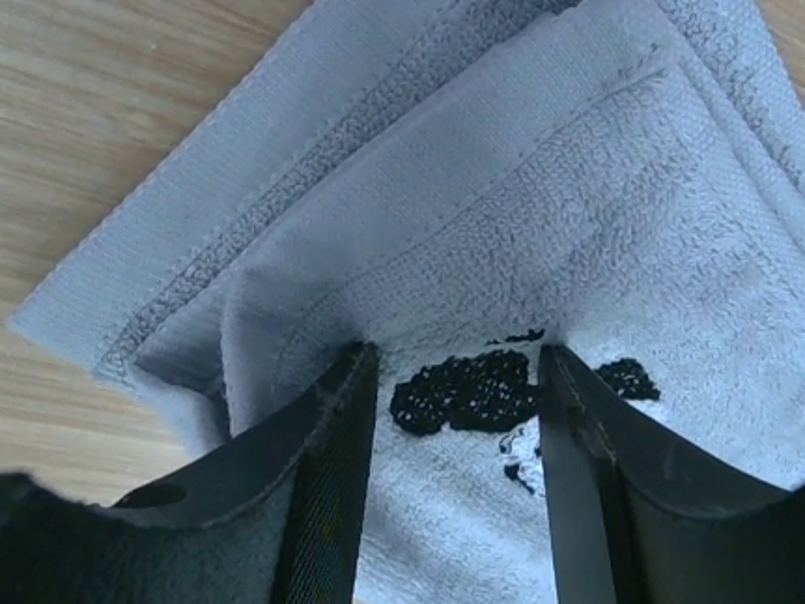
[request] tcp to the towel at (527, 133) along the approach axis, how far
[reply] 1.7 cm
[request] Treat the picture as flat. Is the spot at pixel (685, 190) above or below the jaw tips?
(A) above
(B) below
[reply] A
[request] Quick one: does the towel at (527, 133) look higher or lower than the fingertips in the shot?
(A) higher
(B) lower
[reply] A
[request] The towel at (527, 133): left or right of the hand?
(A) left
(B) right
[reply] B
